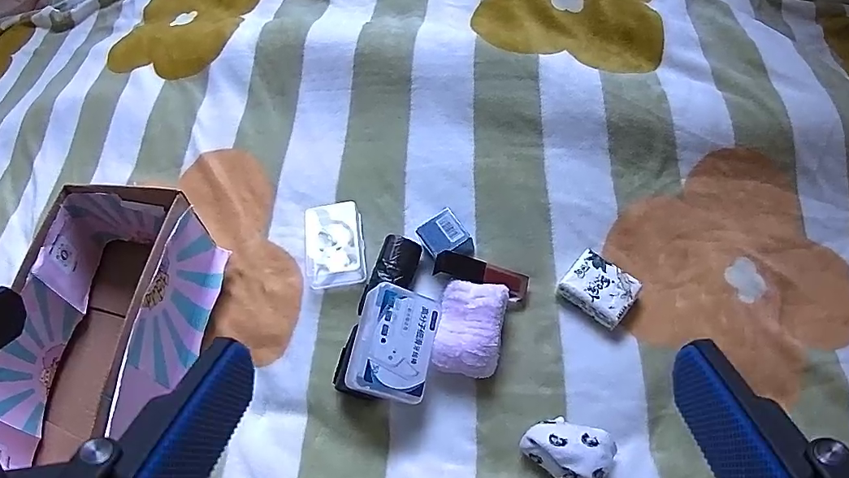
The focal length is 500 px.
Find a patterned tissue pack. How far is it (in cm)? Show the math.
Position in the image: (598, 286)
Edge pixels: (568, 268), (630, 310)
Apparent size = sqrt((630 - 568)^2 + (310 - 268)^2) = 75 px
True size ≈ 6.6 cm
Depth = focal length * true size / apparent size = 500 * 6.6 / 75 = 44.0 cm
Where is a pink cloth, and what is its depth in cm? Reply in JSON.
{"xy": [473, 328], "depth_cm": 38.4}
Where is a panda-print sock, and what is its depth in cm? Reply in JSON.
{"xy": [570, 449], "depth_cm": 32.0}
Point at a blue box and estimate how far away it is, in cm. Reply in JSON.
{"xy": [443, 232], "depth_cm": 44.4}
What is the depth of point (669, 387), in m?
0.371
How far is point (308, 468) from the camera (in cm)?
34.5
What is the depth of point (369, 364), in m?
0.351
